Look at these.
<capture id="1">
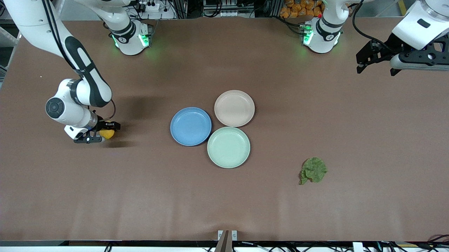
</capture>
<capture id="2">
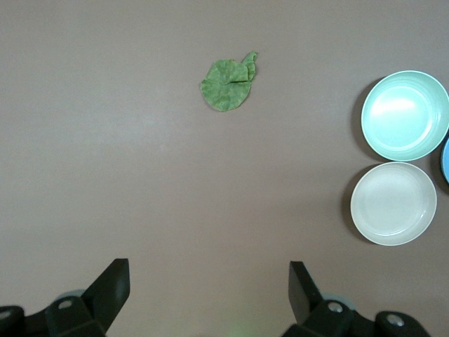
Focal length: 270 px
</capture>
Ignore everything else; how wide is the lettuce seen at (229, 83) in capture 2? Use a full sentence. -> The true width of the lettuce seen at (229, 83) in capture 2 is 12.0 centimeters.
